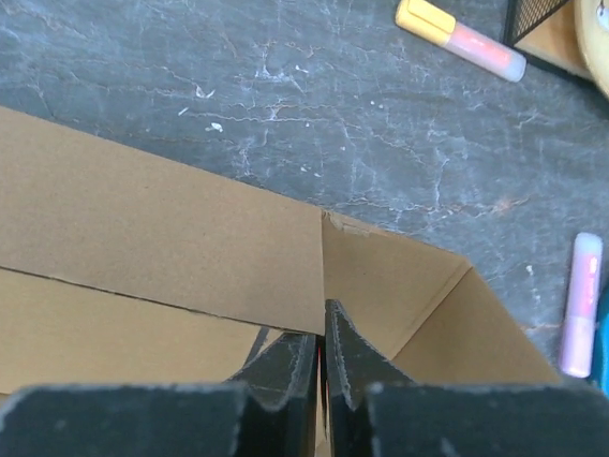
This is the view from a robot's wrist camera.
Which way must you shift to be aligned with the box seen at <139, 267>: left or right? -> Left.
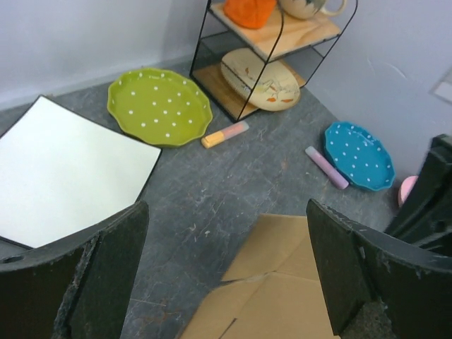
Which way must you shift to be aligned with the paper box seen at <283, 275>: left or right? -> Right.
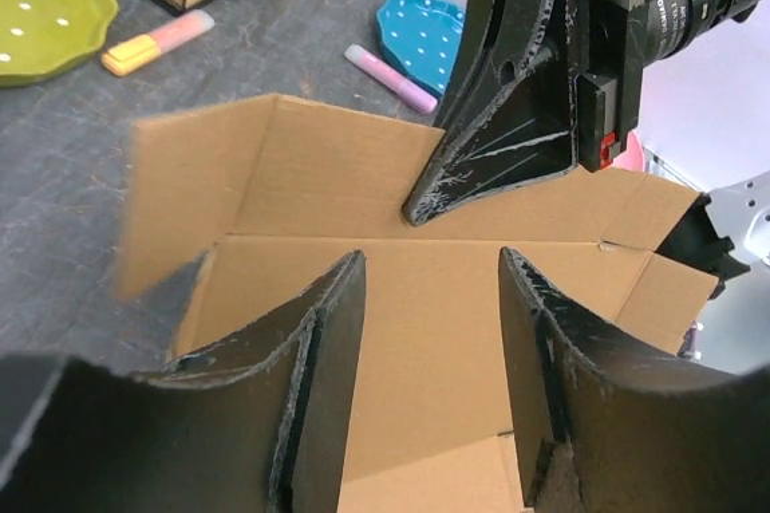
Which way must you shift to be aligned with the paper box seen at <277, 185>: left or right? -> Left.
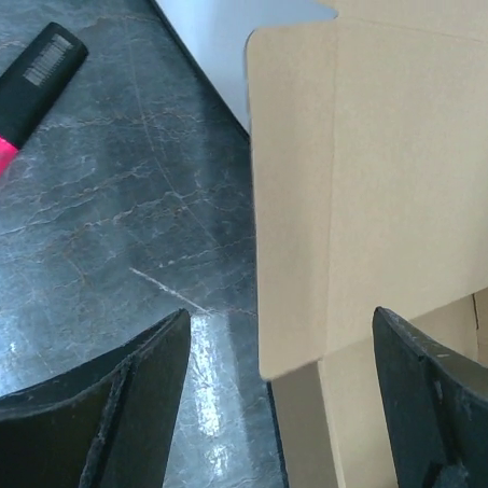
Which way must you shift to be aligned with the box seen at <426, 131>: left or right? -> Right.
